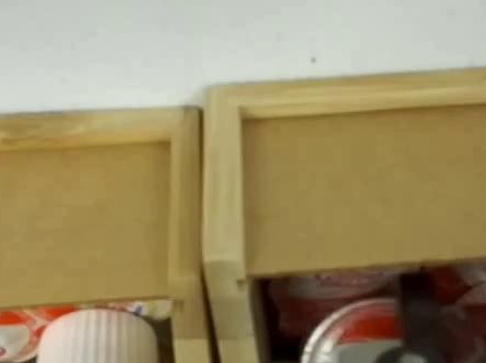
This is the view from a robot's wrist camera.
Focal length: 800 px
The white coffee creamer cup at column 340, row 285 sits 17.9 cm from the camera.
